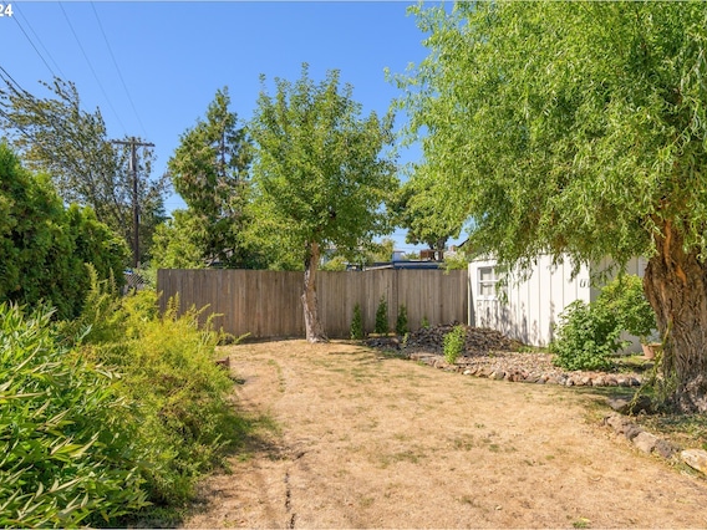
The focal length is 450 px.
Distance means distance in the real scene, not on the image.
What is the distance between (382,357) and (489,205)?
15.9 feet

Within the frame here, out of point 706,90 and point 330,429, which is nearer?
point 706,90

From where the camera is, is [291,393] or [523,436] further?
[291,393]

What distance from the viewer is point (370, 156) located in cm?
935

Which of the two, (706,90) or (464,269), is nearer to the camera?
(706,90)

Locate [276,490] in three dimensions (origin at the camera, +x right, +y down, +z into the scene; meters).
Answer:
(-0.52, 1.52, 3.04)

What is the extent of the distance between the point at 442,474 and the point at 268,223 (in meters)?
6.77

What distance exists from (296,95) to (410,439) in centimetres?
777

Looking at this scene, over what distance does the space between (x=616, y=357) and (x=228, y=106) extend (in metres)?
15.6

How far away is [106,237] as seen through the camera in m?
6.76

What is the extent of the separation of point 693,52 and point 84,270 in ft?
19.0

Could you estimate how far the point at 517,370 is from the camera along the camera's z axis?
698 centimetres

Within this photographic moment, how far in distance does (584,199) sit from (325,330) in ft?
27.6

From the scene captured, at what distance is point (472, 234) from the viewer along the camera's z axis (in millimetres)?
5168

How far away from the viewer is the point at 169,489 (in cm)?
272

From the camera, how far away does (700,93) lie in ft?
9.11

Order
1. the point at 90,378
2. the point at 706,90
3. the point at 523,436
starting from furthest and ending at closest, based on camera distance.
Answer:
1. the point at 523,436
2. the point at 706,90
3. the point at 90,378

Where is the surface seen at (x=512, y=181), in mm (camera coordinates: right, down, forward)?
(1452, -769, 4117)

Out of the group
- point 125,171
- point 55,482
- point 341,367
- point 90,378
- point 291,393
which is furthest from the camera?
point 125,171

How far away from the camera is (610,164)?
3034mm

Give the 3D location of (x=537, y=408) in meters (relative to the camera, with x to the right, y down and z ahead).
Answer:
(2.07, 1.62, 5.07)

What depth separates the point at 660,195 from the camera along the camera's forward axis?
340 centimetres

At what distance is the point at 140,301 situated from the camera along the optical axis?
432cm
